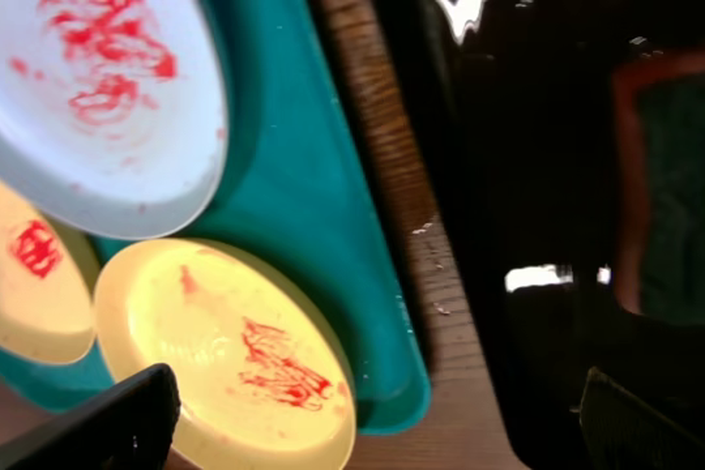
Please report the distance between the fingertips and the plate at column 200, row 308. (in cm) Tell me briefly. Estimated at 20.2 cm.
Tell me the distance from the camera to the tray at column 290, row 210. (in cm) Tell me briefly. Roughly 21.4 cm.
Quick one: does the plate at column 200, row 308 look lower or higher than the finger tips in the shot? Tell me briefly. The plate at column 200, row 308 is higher in the shot.
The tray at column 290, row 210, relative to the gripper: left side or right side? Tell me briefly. Left!
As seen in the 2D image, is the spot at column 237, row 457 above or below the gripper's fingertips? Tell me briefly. The spot at column 237, row 457 appears below the gripper's fingertips in the 2D image.
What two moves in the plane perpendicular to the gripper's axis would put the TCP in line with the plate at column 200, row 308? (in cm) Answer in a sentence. Move the gripper 11.2 cm to the left and 8.1 cm down.
